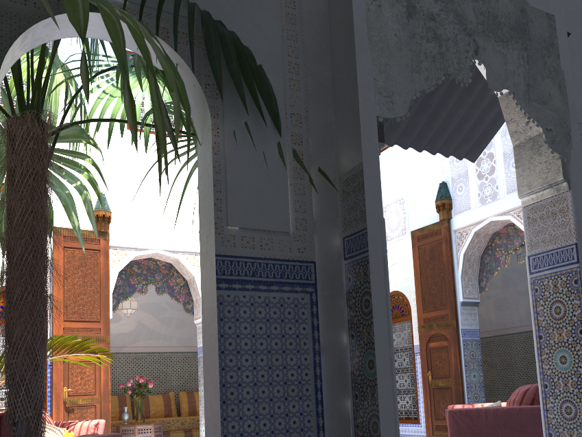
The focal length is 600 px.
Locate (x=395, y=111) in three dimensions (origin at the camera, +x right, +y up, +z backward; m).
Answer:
(0.40, 0.40, -2.36)

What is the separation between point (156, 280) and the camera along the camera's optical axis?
23.1 feet

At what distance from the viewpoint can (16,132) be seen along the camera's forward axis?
2302 millimetres

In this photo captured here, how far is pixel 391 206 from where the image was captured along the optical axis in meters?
7.75

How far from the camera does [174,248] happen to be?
6.97 meters

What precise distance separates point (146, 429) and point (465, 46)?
5939mm

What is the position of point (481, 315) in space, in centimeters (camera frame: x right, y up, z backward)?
(297, -149, -918)

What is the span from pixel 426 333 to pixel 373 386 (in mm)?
4779

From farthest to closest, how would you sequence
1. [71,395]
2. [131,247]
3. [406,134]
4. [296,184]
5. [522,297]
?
[522,297] > [131,247] > [71,395] > [406,134] > [296,184]

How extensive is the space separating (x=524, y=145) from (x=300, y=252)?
139 cm

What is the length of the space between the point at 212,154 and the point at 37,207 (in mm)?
684

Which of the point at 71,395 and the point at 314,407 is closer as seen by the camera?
the point at 314,407

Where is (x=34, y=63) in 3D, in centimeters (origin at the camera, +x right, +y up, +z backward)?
(-144, 86, -359)

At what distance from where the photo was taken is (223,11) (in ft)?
8.05

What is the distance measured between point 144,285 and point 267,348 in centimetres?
511

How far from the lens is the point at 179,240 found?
7.03 metres

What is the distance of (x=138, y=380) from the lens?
722 cm

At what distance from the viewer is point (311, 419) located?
7.05 ft

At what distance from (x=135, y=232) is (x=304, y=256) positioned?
4841 mm

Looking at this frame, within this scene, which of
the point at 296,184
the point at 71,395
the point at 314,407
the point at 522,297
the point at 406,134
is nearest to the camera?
the point at 314,407

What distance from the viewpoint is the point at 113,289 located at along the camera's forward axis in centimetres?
680

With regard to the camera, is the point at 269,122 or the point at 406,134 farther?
the point at 406,134

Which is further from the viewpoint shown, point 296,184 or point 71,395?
point 71,395
